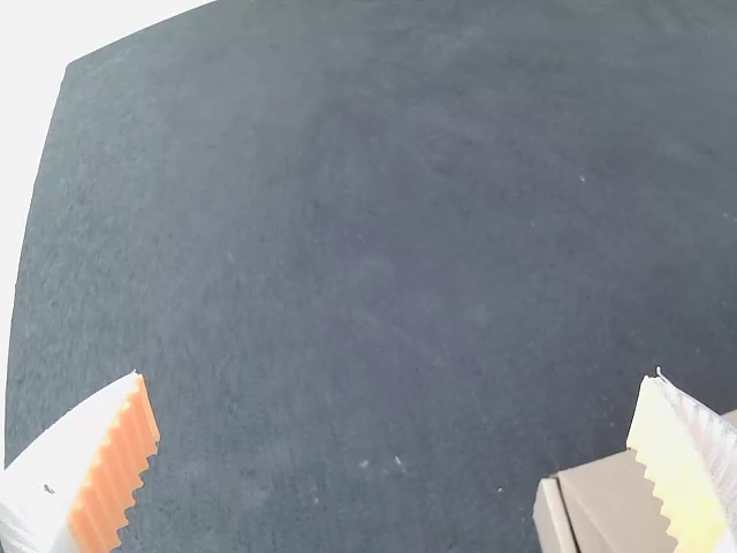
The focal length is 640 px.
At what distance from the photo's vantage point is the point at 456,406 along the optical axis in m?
0.371

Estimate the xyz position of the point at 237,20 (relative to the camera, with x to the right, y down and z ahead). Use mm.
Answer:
(-185, -311, 657)

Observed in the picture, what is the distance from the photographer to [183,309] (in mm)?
440

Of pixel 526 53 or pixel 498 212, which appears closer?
pixel 498 212

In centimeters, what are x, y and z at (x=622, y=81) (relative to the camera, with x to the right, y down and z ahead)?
(20.2, -18.5, 51.0)

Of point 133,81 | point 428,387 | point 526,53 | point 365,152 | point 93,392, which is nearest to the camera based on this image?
point 428,387

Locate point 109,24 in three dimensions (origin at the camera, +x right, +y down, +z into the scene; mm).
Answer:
(-408, -373, 739)

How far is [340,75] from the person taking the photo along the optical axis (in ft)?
1.844

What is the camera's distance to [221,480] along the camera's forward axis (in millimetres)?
363

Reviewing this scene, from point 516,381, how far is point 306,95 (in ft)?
1.083

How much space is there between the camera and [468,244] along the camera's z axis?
434 millimetres

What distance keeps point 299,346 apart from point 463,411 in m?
0.116

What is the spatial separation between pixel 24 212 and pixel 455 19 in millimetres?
486

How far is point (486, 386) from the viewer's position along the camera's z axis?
375 millimetres

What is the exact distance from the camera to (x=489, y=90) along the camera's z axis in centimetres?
52.2

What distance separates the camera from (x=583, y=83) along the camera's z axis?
513 mm

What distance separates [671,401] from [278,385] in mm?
314

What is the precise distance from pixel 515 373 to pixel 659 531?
0.163 m

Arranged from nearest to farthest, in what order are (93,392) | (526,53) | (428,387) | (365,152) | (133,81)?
(428,387) → (93,392) → (365,152) → (526,53) → (133,81)

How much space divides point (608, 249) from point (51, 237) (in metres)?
0.478

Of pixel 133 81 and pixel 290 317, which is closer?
pixel 290 317

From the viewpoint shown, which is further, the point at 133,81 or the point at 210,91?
the point at 133,81

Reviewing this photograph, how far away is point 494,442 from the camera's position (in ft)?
1.163
